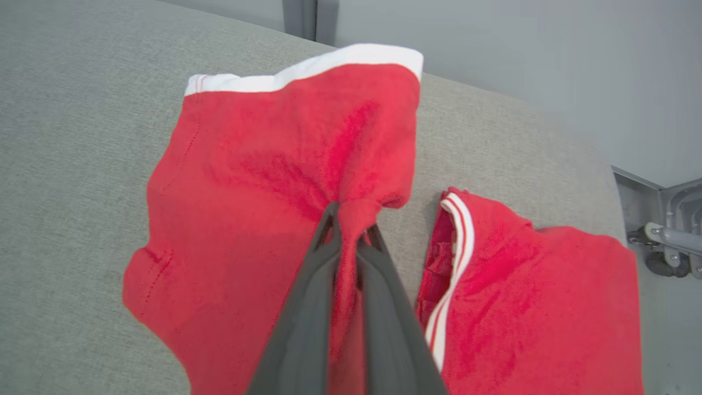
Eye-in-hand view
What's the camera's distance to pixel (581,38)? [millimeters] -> 431 millimeters
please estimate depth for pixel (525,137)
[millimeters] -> 283 millimeters
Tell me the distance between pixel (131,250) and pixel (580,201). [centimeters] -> 39.5 centimeters
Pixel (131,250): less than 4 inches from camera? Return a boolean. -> false
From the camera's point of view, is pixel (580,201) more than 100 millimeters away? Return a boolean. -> true
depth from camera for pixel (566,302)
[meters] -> 0.196 meters
